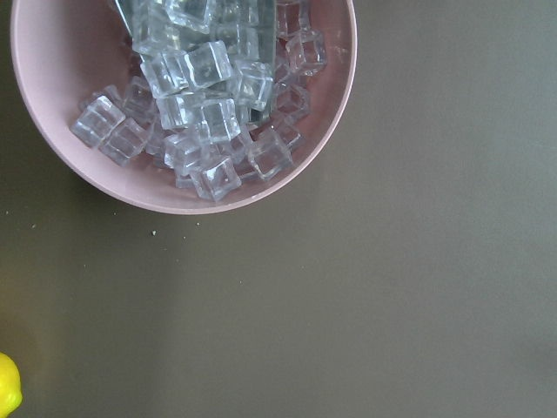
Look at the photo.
range to point (x=169, y=99) (centimeters) = 23.9
Distance (point (x=109, y=107), point (x=31, y=250)) (centimeters) = 15.1
point (x=31, y=250) depth value (centimeters) = 32.7
estimated depth of point (x=32, y=276) (centimeters) = 32.9
straight-line distance point (x=182, y=105) to point (x=457, y=185) (centimeters) = 22.9
point (x=191, y=382) camera range (centimeters) = 34.1
estimated depth of point (x=457, y=185) (centimeters) = 33.2
camera range to point (x=109, y=107) (centimeters) = 26.1
